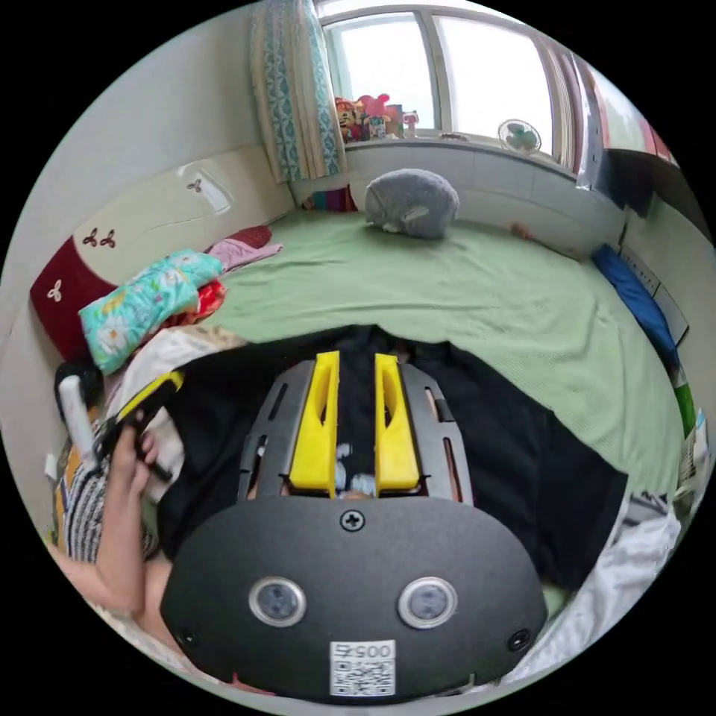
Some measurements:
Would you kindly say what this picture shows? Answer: It shows a fisheye view of a gripper with yellow-tipped jaws held over a black garment on a bed.
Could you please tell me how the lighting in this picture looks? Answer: Bright daylight from the window
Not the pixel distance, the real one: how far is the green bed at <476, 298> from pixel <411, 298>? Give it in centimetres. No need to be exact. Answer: 16 cm
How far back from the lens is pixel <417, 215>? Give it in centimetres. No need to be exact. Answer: 62 cm
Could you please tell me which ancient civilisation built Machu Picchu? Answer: The Inca
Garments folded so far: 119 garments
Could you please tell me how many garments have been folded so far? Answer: 119 garments
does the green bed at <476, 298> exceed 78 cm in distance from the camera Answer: no
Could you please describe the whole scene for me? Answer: A black and yellow gripper is held over a dark piece of fabric spread on a bed with a light green sheet. Other fabrics lie around the edges of the bed, and a grey plush item rests near the far side. Behind it are a bright window with small items on the sill and a patterned curtain, while a hand holding another device is visible at the left.
